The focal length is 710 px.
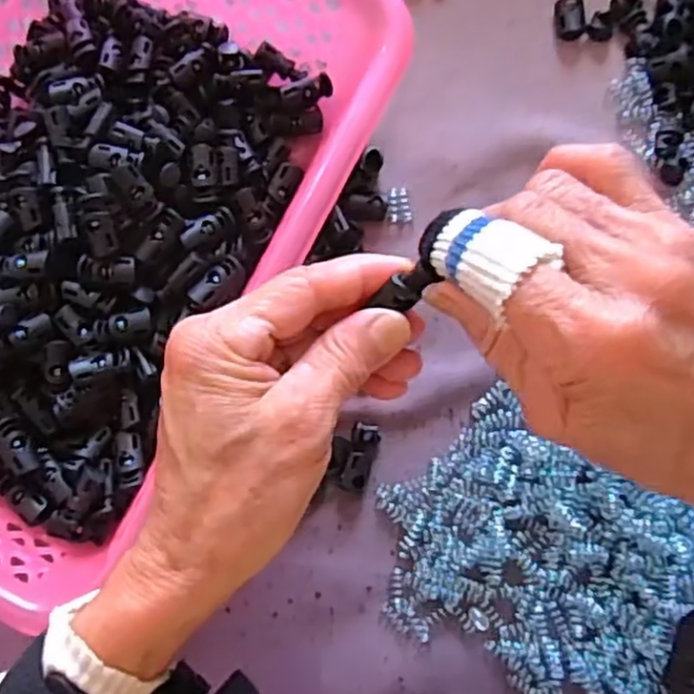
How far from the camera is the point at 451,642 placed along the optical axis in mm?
348

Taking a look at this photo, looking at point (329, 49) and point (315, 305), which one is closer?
point (315, 305)

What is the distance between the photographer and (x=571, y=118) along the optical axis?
1.225ft

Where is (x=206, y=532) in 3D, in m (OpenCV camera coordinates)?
(-0.043, 0.055, 0.210)

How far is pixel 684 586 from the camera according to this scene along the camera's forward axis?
0.340m

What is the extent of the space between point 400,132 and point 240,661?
28.0cm

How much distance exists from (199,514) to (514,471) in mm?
188

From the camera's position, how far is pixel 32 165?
0.320 meters

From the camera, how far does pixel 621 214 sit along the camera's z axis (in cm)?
21.9

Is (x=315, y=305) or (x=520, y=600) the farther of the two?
(x=520, y=600)

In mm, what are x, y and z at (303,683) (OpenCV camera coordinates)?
(-23, 161, 343)

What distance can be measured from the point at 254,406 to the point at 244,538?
3.9 cm

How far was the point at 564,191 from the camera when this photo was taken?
9.01 inches

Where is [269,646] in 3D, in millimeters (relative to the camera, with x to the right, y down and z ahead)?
(-40, 147, 349)

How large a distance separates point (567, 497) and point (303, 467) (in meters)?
0.179

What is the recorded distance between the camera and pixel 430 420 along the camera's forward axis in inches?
14.15

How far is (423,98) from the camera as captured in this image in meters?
0.378

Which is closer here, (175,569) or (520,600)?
(175,569)

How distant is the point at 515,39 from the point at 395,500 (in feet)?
0.801

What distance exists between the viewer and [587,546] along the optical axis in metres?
0.350

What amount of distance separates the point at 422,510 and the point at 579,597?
0.269 ft
